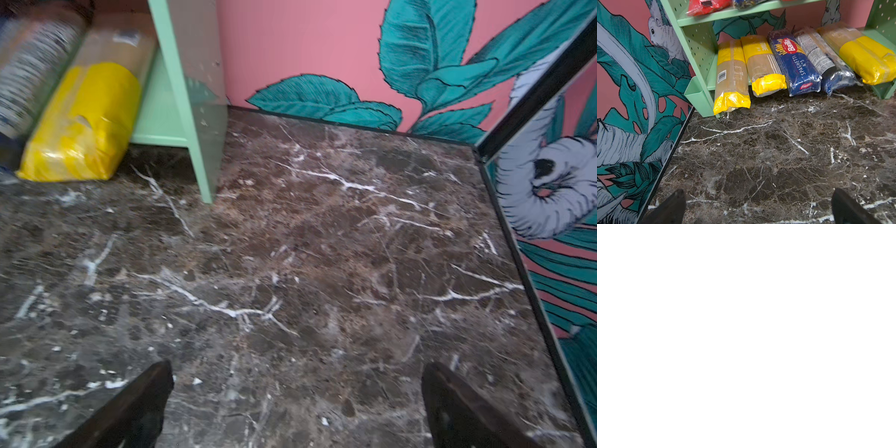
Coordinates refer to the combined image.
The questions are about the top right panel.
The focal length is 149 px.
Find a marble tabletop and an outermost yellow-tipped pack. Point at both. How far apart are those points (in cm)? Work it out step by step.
Marble tabletop: at (778, 155), depth ~ 37.1 cm
Outermost yellow-tipped pack: at (731, 76), depth ~ 34.4 cm
Difference across the image ~ 21.3 cm
Depth difference = 37.1 - 34.4 = 2.7 cm
Distance = sqrt(difference across the image**2 + depth difference**2) = sqrt(21.3**2 + 2.7**2) = 21.5 cm
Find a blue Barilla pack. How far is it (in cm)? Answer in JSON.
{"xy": [793, 62], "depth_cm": 32.6}
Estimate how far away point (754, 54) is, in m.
0.393
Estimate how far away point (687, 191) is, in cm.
34.9
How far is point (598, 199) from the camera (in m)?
0.295
